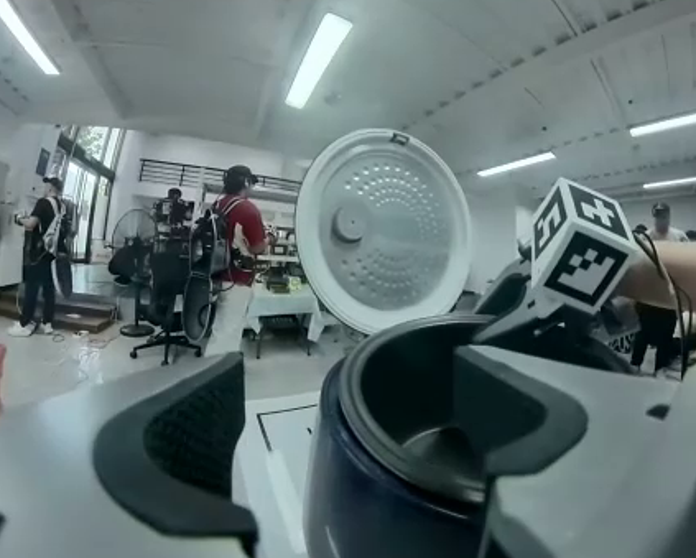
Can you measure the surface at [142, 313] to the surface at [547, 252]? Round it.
About 9 feet.
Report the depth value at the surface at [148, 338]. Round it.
About 8 feet.
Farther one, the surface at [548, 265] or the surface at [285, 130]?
The surface at [285, 130].
